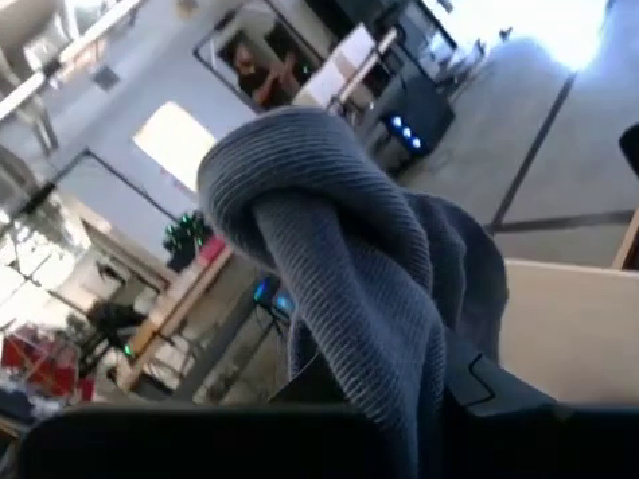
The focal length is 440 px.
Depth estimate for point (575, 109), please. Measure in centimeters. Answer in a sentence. Point (575, 109) appears at a camera distance of 239.4 centimeters.
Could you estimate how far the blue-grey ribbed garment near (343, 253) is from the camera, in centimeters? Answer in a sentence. In camera coordinates, the blue-grey ribbed garment near (343, 253) has a depth of 7.2 centimeters.
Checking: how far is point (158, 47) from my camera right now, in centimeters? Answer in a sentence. The z-distance from the camera to point (158, 47) is 396.0 centimeters.
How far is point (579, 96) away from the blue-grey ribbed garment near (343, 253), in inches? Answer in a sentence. Point (579, 96) and the blue-grey ribbed garment near (343, 253) sit about 115.8 inches from each other.
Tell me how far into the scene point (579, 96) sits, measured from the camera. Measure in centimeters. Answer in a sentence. Seen from the camera, point (579, 96) lies at a depth of 244.9 centimeters.
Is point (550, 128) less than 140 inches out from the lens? Yes
